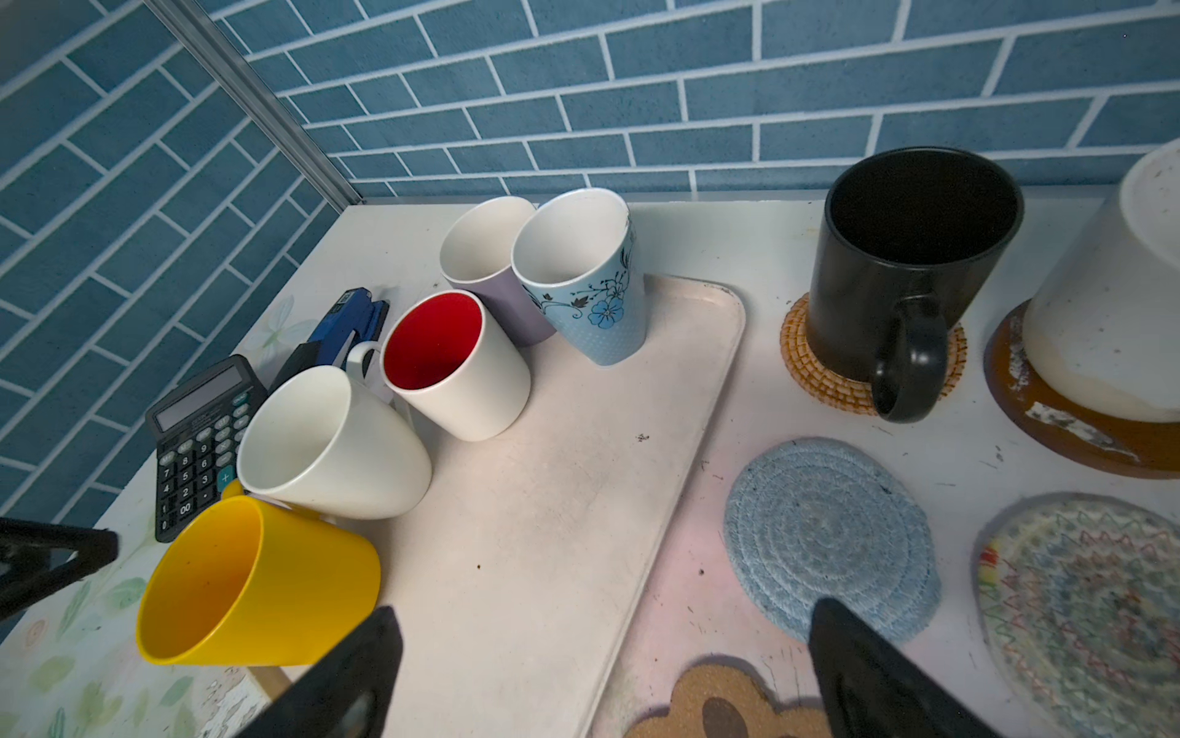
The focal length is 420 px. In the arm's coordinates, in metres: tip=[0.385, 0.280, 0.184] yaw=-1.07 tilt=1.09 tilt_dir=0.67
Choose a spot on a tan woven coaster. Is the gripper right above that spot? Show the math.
Tan woven coaster: at (842, 393)
Going straight down, the gripper lands at: (691, 659)
Error right in the image ~ 0.115 m
Error up in the image ~ 0.135 m
Image right, in the arm's axes = (cos(yaw), sin(yaw)) = (cos(-1.07), sin(-1.07)) = (0.480, -0.877)
Image up, in the arm's axes = (-sin(yaw), cos(yaw)) = (0.877, 0.480)
Move = error right * image right + error up * image up = 0.115 * (0.480, -0.877) + 0.135 * (0.877, 0.480) = (0.174, -0.036) m
New position = tip + move = (0.385, 0.280) + (0.174, -0.036) = (0.559, 0.244) m
Distance to move = sqrt(0.174**2 + (-0.036)**2) = 0.178 m
Lined up (within 0.02 m)? 0.178 >= 0.02, so no
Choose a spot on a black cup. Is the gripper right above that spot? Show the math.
Black cup: at (924, 211)
Going straight down, the gripper lands at: (691, 659)
Error right in the image ~ 0.165 m
Error up in the image ~ 0.196 m
Image right, in the arm's axes = (cos(yaw), sin(yaw)) = (cos(-1.07), sin(-1.07)) = (0.480, -0.877)
Image up, in the arm's axes = (-sin(yaw), cos(yaw)) = (0.877, 0.480)
Move = error right * image right + error up * image up = 0.165 * (0.480, -0.877) + 0.196 * (0.877, 0.480) = (0.251, -0.051) m
New position = tip + move = (0.385, 0.280) + (0.251, -0.051) = (0.636, 0.229) m
Distance to move = sqrt(0.251**2 + (-0.051)**2) = 0.256 m
Lined up (within 0.02 m)? 0.256 >= 0.02, so no
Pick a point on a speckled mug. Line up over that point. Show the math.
Speckled mug: at (579, 290)
Going straight down, the gripper lands at: (691, 659)
Error right in the image ~ -0.031 m
Error up in the image ~ 0.172 m
Image right, in the arm's axes = (cos(yaw), sin(yaw)) = (cos(-1.07), sin(-1.07)) = (0.480, -0.877)
Image up, in the arm's axes = (-sin(yaw), cos(yaw)) = (0.877, 0.480)
Move = error right * image right + error up * image up = -0.031 * (0.480, -0.877) + 0.172 * (0.877, 0.480) = (0.136, 0.110) m
New position = tip + move = (0.385, 0.280) + (0.136, 0.110) = (0.521, 0.390) m
Distance to move = sqrt(0.136**2 + 0.110**2) = 0.175 m
Lined up already (within 0.02 m)? 0.175 >= 0.02, so no
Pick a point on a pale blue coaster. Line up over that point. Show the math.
Pale blue coaster: at (825, 524)
Going straight down, the gripper lands at: (691, 659)
Error right in the image ~ 0.084 m
Error up in the image ~ 0.059 m
Image right, in the arm's axes = (cos(yaw), sin(yaw)) = (cos(-1.07), sin(-1.07)) = (0.480, -0.877)
Image up, in the arm's axes = (-sin(yaw), cos(yaw)) = (0.877, 0.480)
Move = error right * image right + error up * image up = 0.084 * (0.480, -0.877) + 0.059 * (0.877, 0.480) = (0.092, -0.045) m
New position = tip + move = (0.385, 0.280) + (0.092, -0.045) = (0.477, 0.235) m
Distance to move = sqrt(0.092**2 + (-0.045)**2) = 0.102 m
Lined up already (within 0.02 m)? 0.102 >= 0.02, so no
